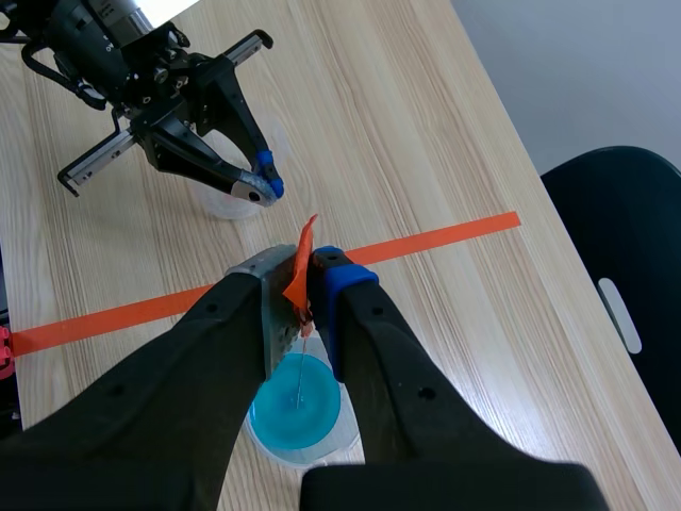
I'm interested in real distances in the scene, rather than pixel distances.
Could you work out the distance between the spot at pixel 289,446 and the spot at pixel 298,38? 0.475 m.
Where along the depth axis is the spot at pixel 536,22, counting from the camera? 0.841 m.
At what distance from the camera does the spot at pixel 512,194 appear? 0.539 m.
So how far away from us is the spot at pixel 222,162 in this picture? 0.263 m.
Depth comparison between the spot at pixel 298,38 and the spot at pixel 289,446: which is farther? The spot at pixel 298,38.
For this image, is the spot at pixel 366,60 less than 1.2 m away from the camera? Yes.
